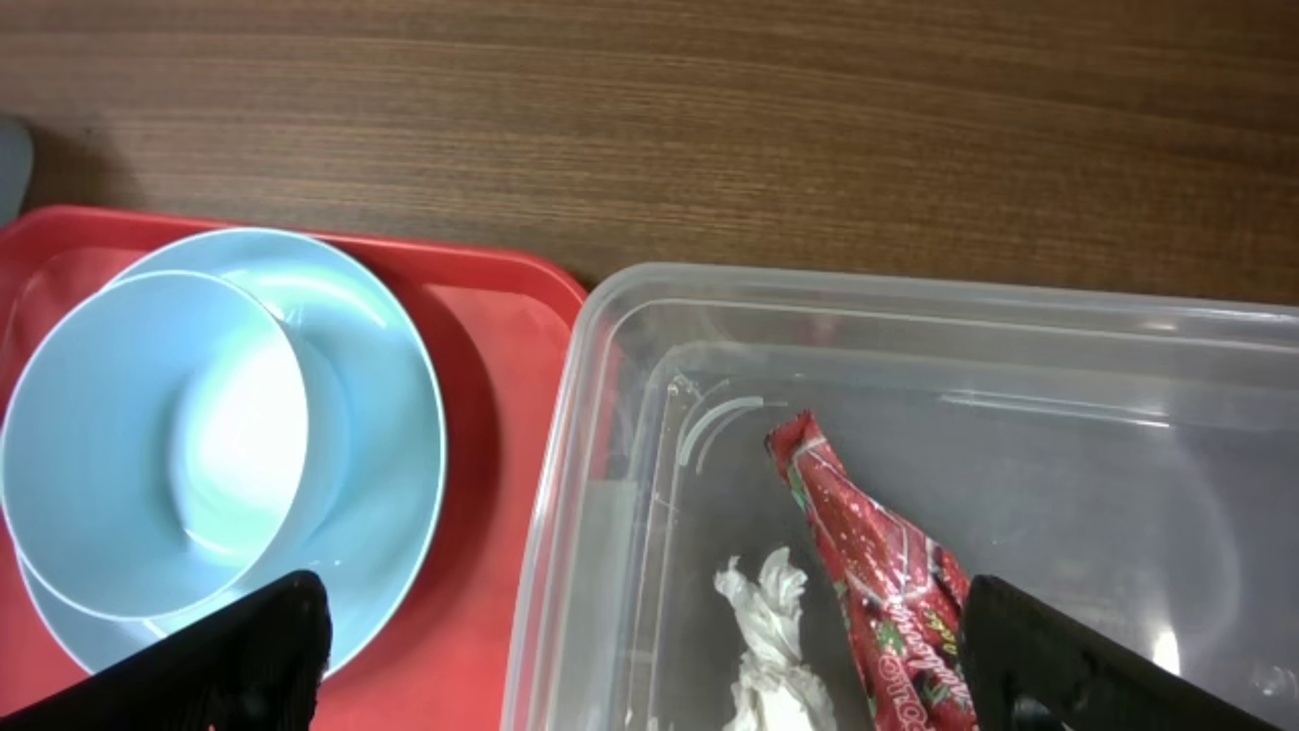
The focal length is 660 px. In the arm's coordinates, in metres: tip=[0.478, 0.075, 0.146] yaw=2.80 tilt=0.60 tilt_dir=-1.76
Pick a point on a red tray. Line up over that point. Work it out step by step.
Red tray: pixel (494, 303)
Spot straight below the gripper: (686, 526)
Gap right in the picture: about -0.077 m
Gap up in the picture: about 0.086 m
Picture right, in the arm's axes = (cos(yaw), sin(yaw)) = (cos(2.80), sin(2.80)) = (-0.942, 0.335)
Picture up, in the arm's axes = (-sin(yaw), cos(yaw)) = (-0.335, -0.942)
Move = gap right * picture right + gap up * picture up = -0.077 * (-0.942, 0.335) + 0.086 * (-0.335, -0.942) = (0.044, -0.107) m
Goal = tip + move = (0.478, 0.075) + (0.044, -0.107) = (0.522, -0.032) m
Length of the move = sqrt(0.044^2 + (-0.107)^2) = 0.116 m
Lined up already (within 0.02 m)? 0.116 >= 0.02, so no
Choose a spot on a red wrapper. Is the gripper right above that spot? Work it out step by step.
Red wrapper: pixel (900, 579)
Spot straight below the gripper: (686, 526)
Gap right in the picture: about 0.070 m
Gap up in the picture: about -0.014 m
Picture right, in the arm's axes = (cos(yaw), sin(yaw)) = (cos(2.80), sin(2.80)) = (-0.942, 0.335)
Picture up, in the arm's axes = (-sin(yaw), cos(yaw)) = (-0.335, -0.942)
Move = gap right * picture right + gap up * picture up = 0.070 * (-0.942, 0.335) + (-0.014) * (-0.335, -0.942) = (-0.061, 0.037) m
Goal = tip + move = (0.478, 0.075) + (-0.061, 0.037) = (0.417, 0.112) m
Length of the move = sqrt((-0.061)^2 + 0.037^2) = 0.071 m
Lined up (within 0.02 m)? 0.071 >= 0.02, so no
